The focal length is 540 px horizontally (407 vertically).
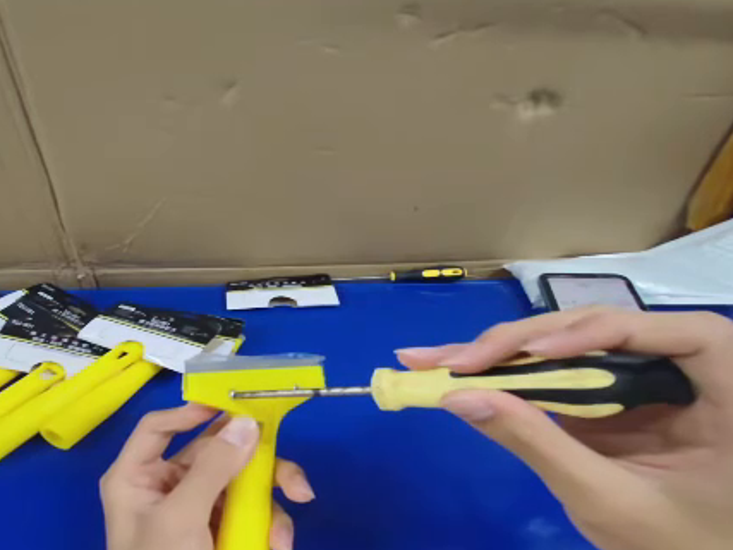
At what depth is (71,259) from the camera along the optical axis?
0.538m

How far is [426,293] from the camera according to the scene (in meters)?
0.627

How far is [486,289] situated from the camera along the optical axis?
0.662 metres

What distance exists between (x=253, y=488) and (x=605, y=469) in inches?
5.88

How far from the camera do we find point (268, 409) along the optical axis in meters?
0.279

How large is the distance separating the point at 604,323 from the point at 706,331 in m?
0.025

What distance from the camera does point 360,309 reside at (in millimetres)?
571

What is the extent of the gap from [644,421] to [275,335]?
0.329 m

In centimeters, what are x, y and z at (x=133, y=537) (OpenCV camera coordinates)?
(-10.7, 16.3, 22.7)

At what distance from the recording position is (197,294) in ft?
2.032

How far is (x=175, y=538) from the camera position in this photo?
0.221 m

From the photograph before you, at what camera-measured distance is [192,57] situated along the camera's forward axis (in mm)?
426

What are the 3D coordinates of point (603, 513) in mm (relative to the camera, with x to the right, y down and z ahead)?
(74, 105, 203)

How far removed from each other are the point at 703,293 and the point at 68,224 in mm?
631

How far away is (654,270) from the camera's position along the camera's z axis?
632 millimetres

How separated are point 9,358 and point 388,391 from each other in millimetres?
328

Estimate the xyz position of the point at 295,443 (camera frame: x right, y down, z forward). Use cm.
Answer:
(-5.8, 18.1, 43.2)
